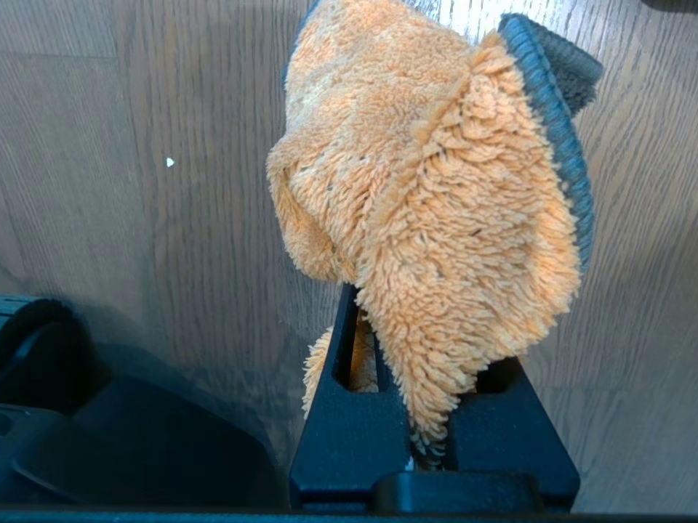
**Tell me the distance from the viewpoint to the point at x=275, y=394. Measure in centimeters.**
Roughly 52.6cm from the viewpoint.

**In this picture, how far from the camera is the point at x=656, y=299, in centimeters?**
44.0cm or so.

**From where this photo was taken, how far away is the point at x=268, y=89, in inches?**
That's 15.1in.

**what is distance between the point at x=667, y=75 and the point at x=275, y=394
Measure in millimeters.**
About 478mm apart.

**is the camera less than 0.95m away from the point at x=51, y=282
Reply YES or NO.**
YES

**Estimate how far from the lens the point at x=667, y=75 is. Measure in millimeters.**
That's 360mm.

